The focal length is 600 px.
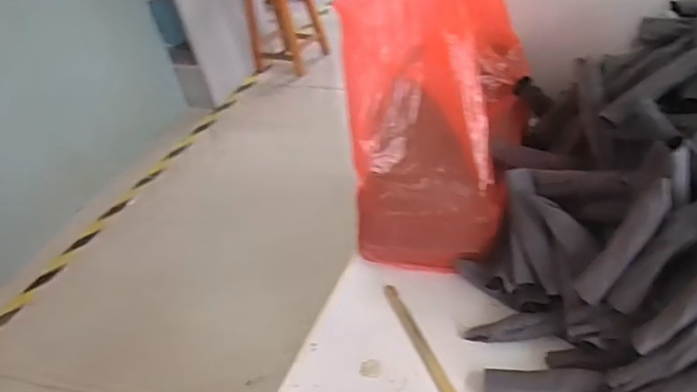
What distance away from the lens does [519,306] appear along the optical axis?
0.68 meters

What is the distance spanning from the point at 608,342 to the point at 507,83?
0.40 metres

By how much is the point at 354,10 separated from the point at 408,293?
0.34 meters

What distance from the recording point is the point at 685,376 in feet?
1.65

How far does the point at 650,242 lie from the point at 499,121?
0.32 metres

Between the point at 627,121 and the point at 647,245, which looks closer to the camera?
the point at 647,245

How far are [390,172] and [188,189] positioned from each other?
1722mm

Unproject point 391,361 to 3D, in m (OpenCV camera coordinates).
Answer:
(0.052, 0.191, 0.683)

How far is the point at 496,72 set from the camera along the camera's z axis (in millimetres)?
828

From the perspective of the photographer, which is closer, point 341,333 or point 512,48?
point 341,333

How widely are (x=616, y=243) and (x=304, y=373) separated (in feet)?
1.23

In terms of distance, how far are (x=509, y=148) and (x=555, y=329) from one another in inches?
9.69

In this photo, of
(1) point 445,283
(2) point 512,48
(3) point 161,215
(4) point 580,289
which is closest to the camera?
(4) point 580,289

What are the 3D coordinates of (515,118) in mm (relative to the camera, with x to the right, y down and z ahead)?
(233, -107, 808)

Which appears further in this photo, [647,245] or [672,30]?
[672,30]

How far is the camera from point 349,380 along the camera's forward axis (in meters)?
0.67

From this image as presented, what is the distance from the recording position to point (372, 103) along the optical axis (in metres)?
0.71

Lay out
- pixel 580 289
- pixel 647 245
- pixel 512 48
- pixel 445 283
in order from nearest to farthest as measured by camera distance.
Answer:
pixel 647 245
pixel 580 289
pixel 445 283
pixel 512 48

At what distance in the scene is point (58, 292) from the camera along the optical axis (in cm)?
206.2

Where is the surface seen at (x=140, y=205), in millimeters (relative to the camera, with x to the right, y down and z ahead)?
(-763, 43, 2407)

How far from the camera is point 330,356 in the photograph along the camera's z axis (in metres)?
0.70

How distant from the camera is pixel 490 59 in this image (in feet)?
2.73

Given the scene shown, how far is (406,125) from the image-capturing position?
2.386 feet
